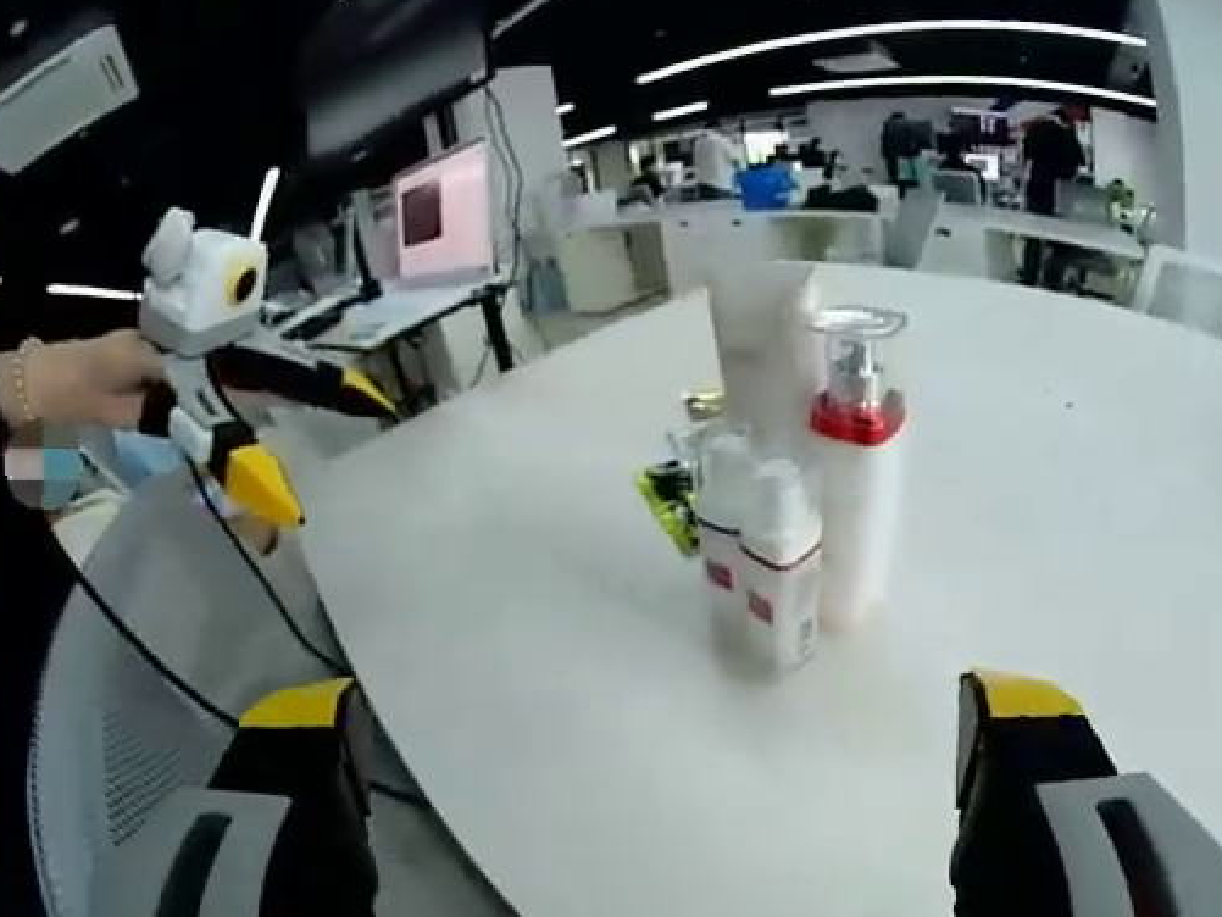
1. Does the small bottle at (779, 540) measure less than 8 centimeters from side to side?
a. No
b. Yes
b
